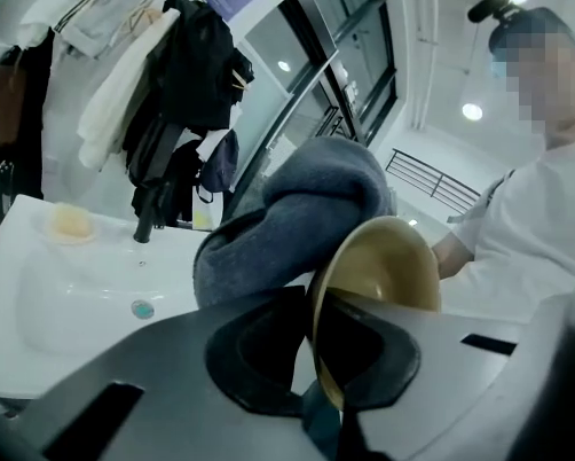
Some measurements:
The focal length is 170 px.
Comparing how far the bowl at column 379, row 274 and point column 154, row 279 are from the camera, the nearer is the bowl at column 379, row 274.
Comparing how far point column 420, row 112 and point column 280, row 150 are from the camera, the nearer is point column 280, row 150.
Comparing how far point column 203, row 110 and point column 436, row 111 are from the camera, the nearer is point column 203, row 110.
